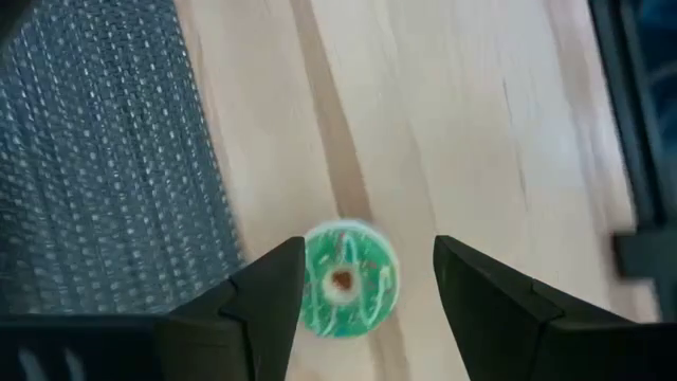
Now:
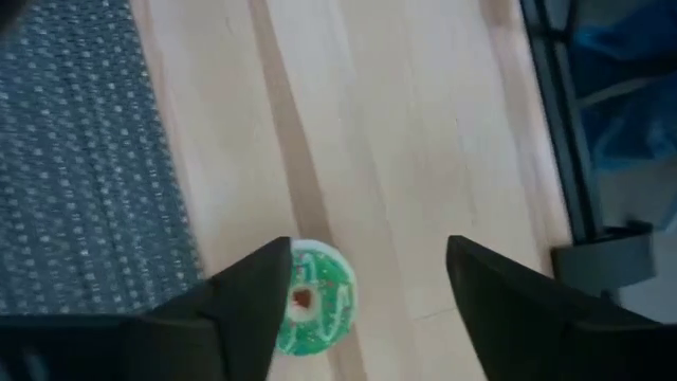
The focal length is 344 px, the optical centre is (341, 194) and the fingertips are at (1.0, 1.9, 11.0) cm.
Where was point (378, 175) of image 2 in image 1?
[420, 154]
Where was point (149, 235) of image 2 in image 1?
[190, 214]
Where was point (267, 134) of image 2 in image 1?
[304, 111]
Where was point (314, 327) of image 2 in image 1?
[355, 309]
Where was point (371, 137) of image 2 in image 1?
[413, 114]
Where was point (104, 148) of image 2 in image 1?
[146, 129]
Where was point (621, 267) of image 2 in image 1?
out of view
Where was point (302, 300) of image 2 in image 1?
[343, 281]
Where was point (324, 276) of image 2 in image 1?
[365, 257]
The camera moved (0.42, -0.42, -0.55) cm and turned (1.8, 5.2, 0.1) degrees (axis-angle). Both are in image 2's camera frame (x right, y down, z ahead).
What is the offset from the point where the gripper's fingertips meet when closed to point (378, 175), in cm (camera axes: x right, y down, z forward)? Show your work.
Match in image 1: (420, 154)
Lens distortion: small
Without the rotation = (420, 154) rotated by (-1.8, -5.2, -0.1) degrees = (387, 165)
Parallax in y = 165 - 175 = -10 px
Pixels from centre = 165 - 194 = -29 px
Depth = (focal length * move down - pixels from centre * move ahead) / parallax = (344 * (-0.42) - (-29) * (-0.55)) / (-10) = (-144.48 - 15.95) / (-10) = -160.43 / (-10) = 16.0 cm
Right of the camera = (x - centre x) * depth / focal length = (378 - 341) * 16.0 / 344 = 1.7 cm
Down from the camera = (y - centre y) * depth / focal length = (175 - 194) * 16.0 / 344 = -0.9 cm
From the fingertips = (right, down, depth) - fingertips = (1.7, -0.9, 16.0) - (1.0, 1.9, 11.0) = (0.7, -2.8, 5.0) cm
Between the fingers? no
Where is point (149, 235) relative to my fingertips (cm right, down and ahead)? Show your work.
Match in image 1: (190, 214)
Lens distortion: small
Without the rotation = (190, 214) rotated by (-1.8, -5.2, -0.1) degrees = (151, 226)
Parallax in y = 226 - 235 = -9 px, too small to triangulate
Depth ≈ 15.2 cm
Right of the camera = (x - centre x) * depth / focal length = (149 - 341) * 15.2 / 344 = -8.5 cm
Down from the camera = (y - centre y) * depth / focal length = (235 - 194) * 15.2 / 344 = 1.8 cm
From the fingertips = (right, down, depth) - fingertips = (-8.5, 1.8, 15.2) - (1.0, 1.9, 11.0) = (-9.5, -0.1, 4.2) cm
Between the fingers? no
